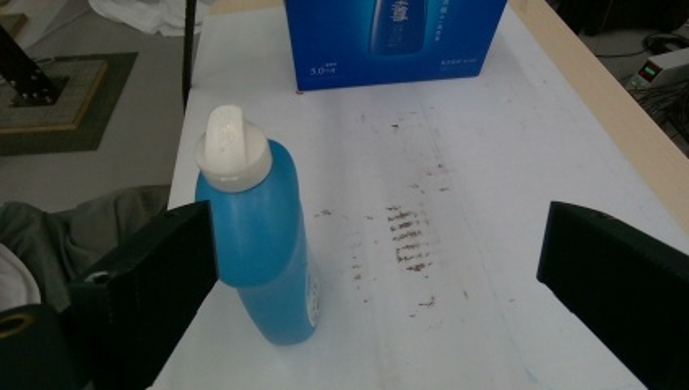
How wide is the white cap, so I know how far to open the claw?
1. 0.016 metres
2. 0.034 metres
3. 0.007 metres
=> 2
